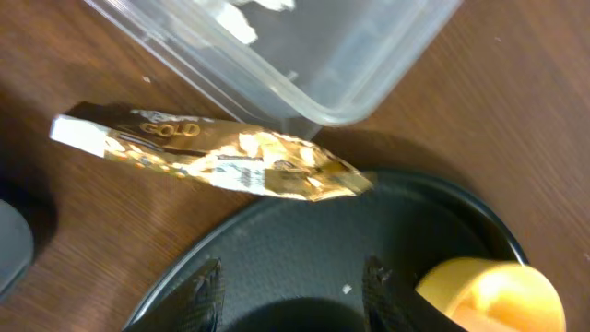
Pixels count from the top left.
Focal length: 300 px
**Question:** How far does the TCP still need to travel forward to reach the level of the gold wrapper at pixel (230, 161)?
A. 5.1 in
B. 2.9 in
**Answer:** B

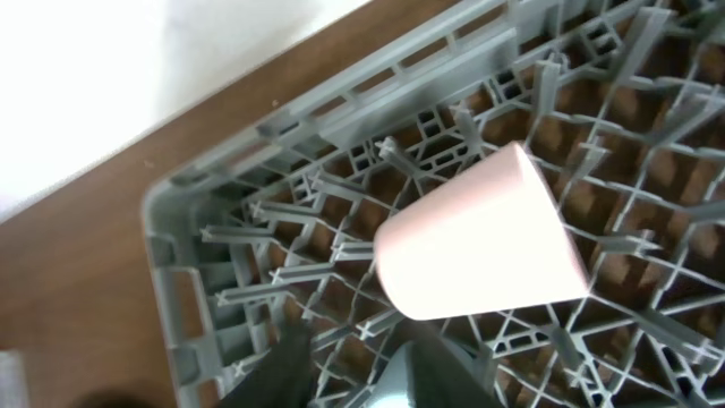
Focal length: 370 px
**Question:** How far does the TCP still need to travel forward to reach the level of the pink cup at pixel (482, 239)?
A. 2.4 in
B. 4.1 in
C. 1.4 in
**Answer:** A

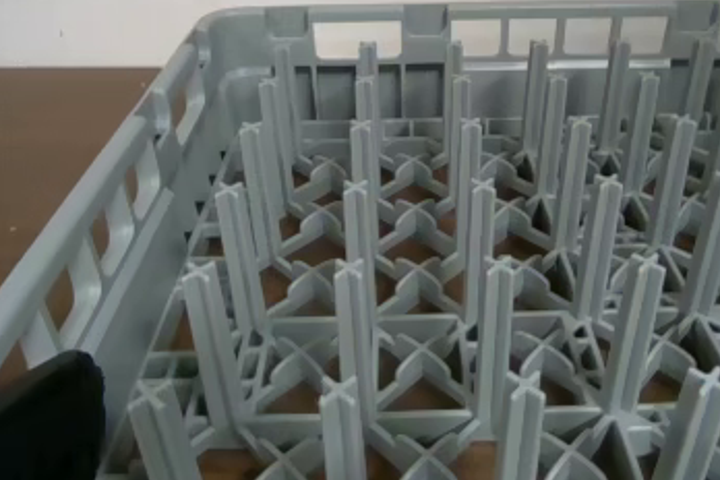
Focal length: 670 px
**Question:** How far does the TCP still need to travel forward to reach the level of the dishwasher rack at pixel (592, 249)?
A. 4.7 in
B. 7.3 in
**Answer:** B

